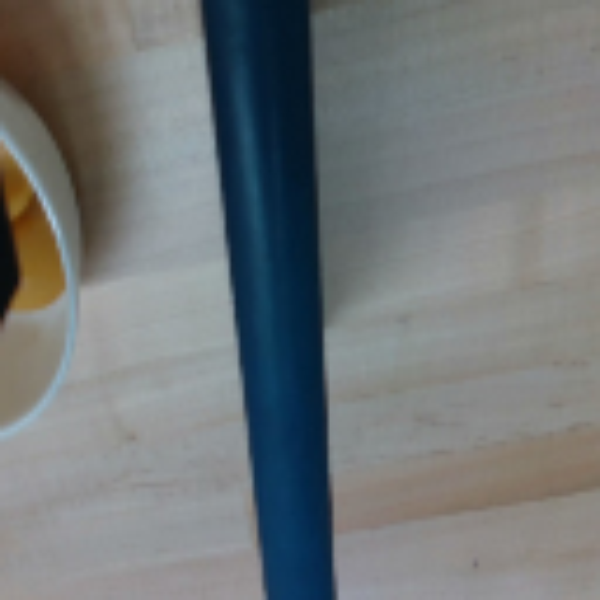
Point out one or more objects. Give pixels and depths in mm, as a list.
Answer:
- bowl (30, 283): 236 mm

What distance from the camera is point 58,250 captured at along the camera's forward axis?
0.24 metres

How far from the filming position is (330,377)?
0.969 ft

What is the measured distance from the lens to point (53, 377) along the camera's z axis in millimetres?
235

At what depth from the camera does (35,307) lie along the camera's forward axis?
0.799 ft
